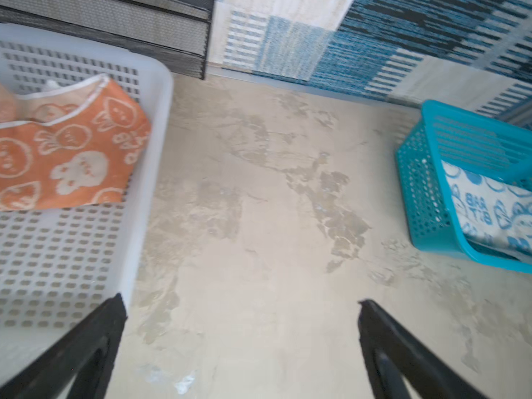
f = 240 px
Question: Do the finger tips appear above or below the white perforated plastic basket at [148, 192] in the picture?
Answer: In the picture, the finger tips are below the white perforated plastic basket at [148, 192].

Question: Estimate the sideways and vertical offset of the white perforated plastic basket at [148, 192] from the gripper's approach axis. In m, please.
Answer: The sideways and vertical offset from the gripper's axis to the white perforated plastic basket at [148, 192] is 0.092 m left and 0.037 m down.

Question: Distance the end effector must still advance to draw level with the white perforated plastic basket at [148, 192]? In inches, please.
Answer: In the gripper's forward direction, the gap from the tips to the white perforated plastic basket at [148, 192] measures 6.1 in.

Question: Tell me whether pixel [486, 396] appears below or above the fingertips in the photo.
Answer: Pixel [486, 396] appears below the fingertips in the photo.

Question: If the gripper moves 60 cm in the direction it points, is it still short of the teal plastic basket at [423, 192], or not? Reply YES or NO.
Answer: NO

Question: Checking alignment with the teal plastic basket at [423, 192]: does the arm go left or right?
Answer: In the photo, the teal plastic basket at [423, 192] is found to the right of the gripper.

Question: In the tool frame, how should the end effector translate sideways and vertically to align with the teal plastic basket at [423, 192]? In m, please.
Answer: Aligning the claw with the teal plastic basket at [423, 192] in the gripper frame takes 0.310 m right and 0.114 m down.

